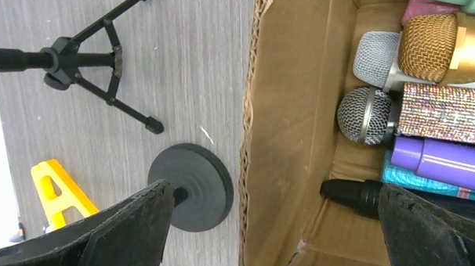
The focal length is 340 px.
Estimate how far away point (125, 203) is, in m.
0.12
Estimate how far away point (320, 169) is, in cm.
27.2
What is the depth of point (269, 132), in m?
0.14
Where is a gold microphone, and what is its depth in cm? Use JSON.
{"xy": [458, 51], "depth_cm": 21.1}
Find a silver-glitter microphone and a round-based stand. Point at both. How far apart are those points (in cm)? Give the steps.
Silver-glitter microphone: at (366, 109), depth ≈ 27.3 cm
Round-based stand: at (186, 164), depth ≈ 38.9 cm
Difference in the image plane ≈ 18.6 cm
Depth difference = 38.9 − 27.3 = 11.6 cm
Total distance = √(difference in the image plane² + depth difference²) = √(18.6² + 11.6²) = 21.9 cm
